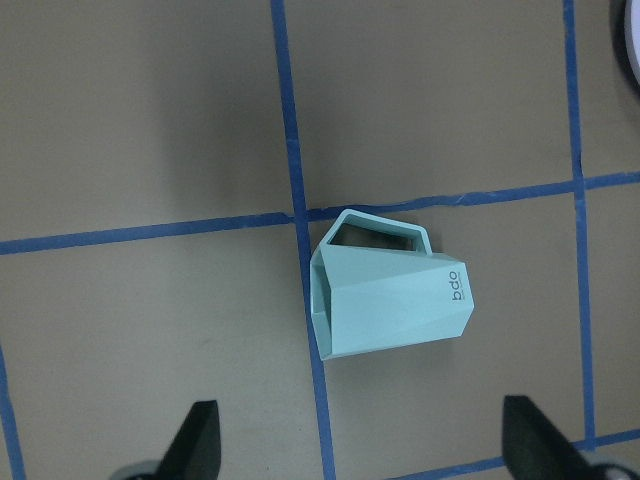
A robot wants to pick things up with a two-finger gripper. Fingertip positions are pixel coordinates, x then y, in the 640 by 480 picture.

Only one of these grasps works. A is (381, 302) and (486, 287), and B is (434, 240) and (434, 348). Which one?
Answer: B

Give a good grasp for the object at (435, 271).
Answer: [[398, 350], [400, 239]]

